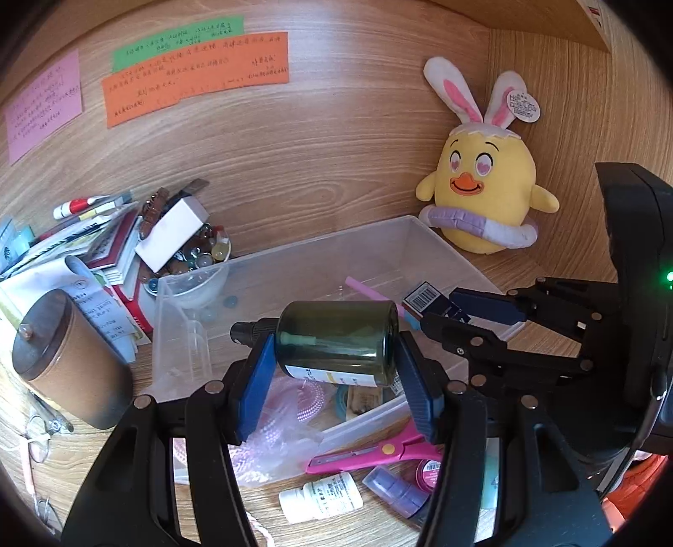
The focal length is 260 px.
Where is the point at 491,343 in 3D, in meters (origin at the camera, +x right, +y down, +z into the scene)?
(0.079, 0.036, 0.112)

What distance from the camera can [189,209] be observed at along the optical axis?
0.675 feet

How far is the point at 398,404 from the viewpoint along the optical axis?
0.397 feet

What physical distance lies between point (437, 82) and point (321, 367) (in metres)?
0.36

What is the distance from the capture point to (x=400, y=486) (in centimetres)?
12.4

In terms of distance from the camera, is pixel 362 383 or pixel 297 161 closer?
pixel 362 383

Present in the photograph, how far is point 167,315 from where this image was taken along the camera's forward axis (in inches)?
6.89

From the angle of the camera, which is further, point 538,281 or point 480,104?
point 480,104

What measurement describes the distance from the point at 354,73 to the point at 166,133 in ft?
0.73

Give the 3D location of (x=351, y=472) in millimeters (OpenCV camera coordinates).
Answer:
(11, 144, 146)

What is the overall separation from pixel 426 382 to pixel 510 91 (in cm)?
39.4

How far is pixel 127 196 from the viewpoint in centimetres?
21.0

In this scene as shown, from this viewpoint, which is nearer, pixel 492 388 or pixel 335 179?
pixel 492 388

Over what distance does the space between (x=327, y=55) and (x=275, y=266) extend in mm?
243

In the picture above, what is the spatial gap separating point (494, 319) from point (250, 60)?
32.2cm

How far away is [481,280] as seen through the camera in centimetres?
19.3

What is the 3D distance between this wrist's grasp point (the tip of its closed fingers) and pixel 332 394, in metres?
0.07

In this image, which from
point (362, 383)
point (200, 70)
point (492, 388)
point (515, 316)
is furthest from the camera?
point (200, 70)

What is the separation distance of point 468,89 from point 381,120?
0.14m

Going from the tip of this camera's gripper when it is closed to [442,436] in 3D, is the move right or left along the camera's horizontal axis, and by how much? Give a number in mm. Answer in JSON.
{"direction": "right", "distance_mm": 34}

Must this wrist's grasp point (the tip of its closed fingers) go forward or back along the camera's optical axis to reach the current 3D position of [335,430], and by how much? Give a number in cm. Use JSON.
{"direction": "back", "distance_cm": 2.0}

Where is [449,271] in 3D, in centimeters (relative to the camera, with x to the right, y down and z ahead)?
(10.7, -0.1, 22.9)

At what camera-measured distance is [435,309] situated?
17.1cm

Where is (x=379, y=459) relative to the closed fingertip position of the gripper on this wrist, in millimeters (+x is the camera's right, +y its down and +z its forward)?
(29, 94, 12)

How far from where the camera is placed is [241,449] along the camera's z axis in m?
0.08

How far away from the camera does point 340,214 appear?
14.17 inches

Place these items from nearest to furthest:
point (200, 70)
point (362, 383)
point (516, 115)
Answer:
point (362, 383), point (200, 70), point (516, 115)
